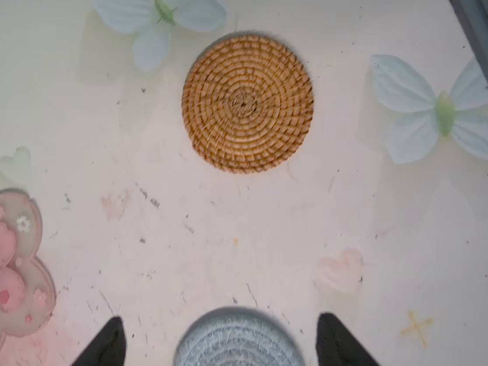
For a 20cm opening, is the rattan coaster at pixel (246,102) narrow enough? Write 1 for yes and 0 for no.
1
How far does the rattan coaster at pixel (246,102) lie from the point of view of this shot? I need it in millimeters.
252mm.
